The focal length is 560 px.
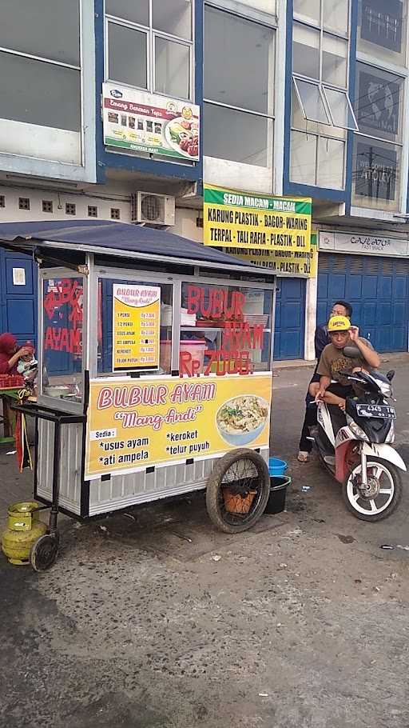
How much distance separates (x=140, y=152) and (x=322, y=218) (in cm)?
547

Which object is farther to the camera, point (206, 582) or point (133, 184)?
point (133, 184)

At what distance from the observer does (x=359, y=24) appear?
520 inches

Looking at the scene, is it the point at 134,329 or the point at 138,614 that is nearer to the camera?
the point at 138,614

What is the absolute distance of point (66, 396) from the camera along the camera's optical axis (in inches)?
151

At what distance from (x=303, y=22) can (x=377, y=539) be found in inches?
462

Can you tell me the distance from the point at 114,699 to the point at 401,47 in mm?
16280

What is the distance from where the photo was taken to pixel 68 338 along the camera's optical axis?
377 cm

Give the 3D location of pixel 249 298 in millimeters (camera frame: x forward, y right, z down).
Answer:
(4281, 344, -497)

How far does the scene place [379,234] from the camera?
49.9ft

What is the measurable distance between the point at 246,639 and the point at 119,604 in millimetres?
768

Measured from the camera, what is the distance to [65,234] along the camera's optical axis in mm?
3320

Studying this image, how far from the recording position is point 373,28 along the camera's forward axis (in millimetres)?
13711

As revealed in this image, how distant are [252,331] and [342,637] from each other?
7.25ft

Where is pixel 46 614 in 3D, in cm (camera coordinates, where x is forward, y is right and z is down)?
(309, -87, 137)

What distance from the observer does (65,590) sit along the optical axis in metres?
3.35

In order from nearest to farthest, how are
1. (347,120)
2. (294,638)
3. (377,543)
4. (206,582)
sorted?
1. (294,638)
2. (206,582)
3. (377,543)
4. (347,120)

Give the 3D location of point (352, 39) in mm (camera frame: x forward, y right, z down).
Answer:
(12875, 3401, -7435)

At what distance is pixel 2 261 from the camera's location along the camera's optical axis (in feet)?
31.7

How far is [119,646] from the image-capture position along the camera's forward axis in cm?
279

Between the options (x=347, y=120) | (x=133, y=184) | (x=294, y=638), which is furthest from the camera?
(x=347, y=120)

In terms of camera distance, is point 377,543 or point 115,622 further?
point 377,543

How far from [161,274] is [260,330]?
1.04 metres
